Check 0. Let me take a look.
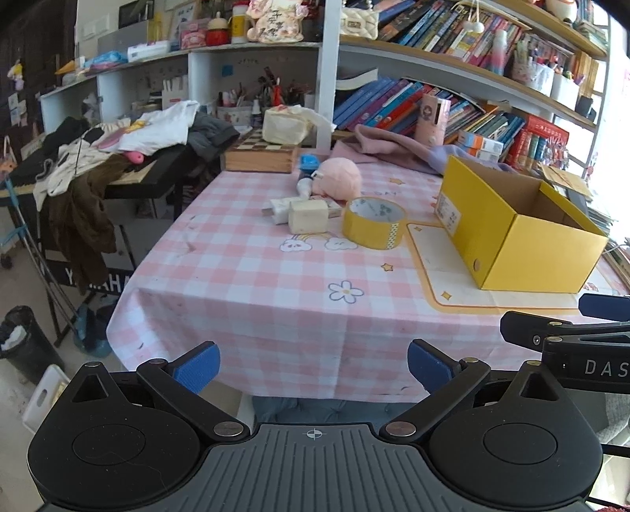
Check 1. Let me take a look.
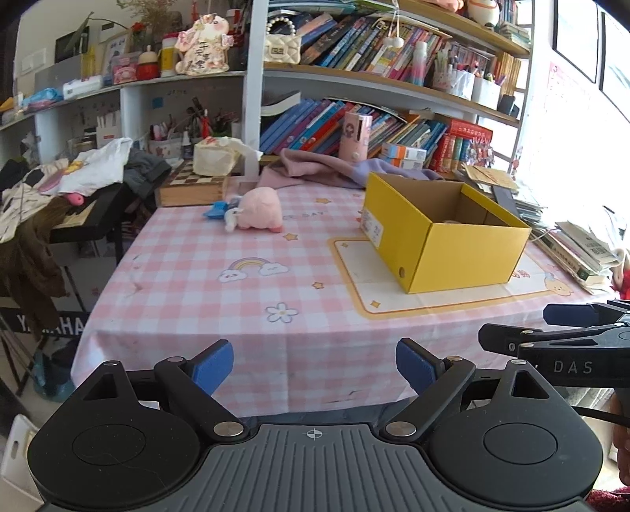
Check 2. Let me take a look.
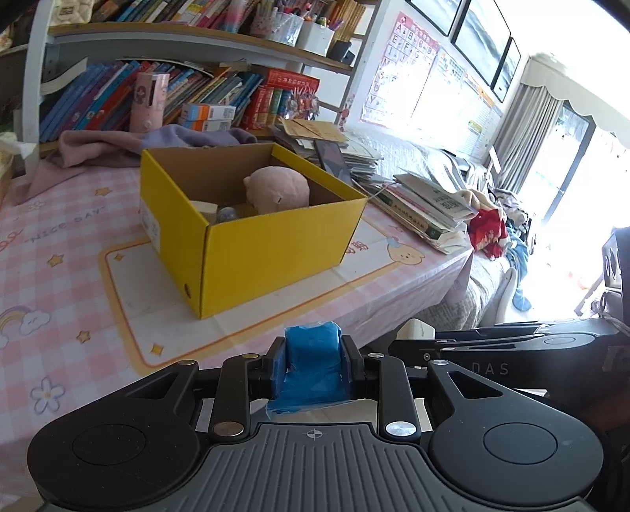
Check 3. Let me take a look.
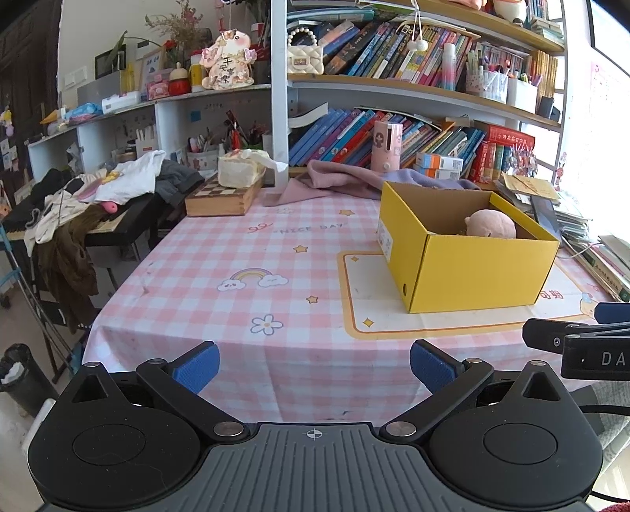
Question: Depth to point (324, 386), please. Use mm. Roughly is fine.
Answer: 367 millimetres

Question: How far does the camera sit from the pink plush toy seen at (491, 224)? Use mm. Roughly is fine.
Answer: 401 millimetres

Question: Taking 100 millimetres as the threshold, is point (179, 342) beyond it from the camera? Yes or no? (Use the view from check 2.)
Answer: yes

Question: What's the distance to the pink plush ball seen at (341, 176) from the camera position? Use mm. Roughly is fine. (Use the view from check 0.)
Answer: 456 millimetres

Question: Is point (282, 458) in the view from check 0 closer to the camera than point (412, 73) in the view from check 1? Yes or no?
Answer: yes

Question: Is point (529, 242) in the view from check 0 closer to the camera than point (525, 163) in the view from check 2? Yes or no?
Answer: yes

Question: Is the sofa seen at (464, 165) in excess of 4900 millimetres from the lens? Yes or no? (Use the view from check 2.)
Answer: no

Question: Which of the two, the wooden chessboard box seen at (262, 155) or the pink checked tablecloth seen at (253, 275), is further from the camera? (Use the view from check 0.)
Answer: the wooden chessboard box

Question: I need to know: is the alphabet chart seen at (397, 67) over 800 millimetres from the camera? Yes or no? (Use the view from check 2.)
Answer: yes

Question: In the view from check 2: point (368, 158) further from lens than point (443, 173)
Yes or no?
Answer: no

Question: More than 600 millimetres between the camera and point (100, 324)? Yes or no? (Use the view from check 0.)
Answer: yes

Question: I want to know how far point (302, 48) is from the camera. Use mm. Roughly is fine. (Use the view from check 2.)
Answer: 662 millimetres

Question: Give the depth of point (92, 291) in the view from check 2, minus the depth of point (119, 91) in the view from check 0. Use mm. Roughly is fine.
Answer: -520 millimetres

